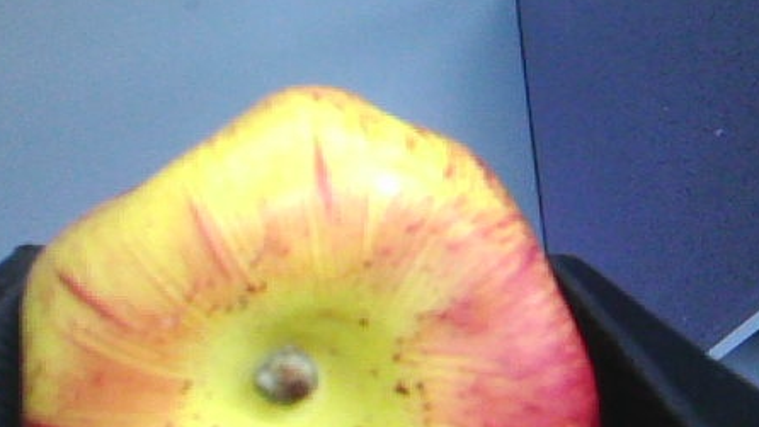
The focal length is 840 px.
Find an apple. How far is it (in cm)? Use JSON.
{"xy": [310, 332], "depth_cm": 9.8}
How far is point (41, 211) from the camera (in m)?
1.224
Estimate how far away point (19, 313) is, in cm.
10.6
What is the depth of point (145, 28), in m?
1.413
